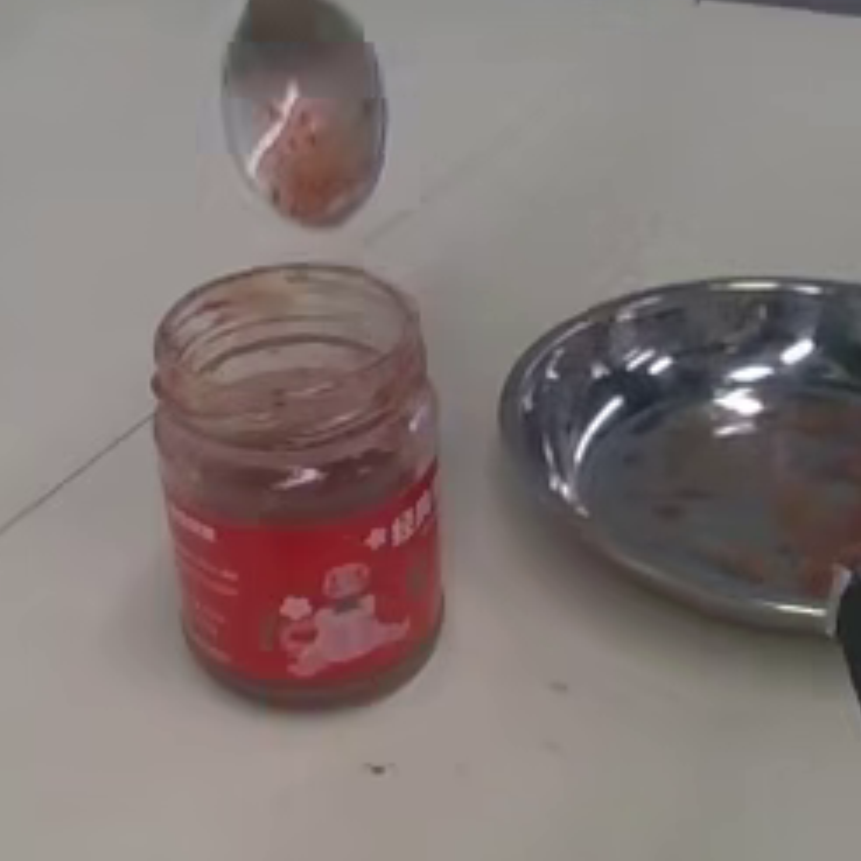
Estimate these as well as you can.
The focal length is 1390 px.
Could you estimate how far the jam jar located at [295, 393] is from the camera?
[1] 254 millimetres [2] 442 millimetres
1
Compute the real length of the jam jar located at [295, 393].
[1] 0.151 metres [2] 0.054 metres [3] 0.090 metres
3
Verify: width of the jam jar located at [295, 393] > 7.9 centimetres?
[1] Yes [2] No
2
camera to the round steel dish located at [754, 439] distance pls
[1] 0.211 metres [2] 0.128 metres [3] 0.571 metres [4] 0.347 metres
4
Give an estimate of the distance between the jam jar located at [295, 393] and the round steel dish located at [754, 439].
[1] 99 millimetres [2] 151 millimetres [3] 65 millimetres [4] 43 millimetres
2
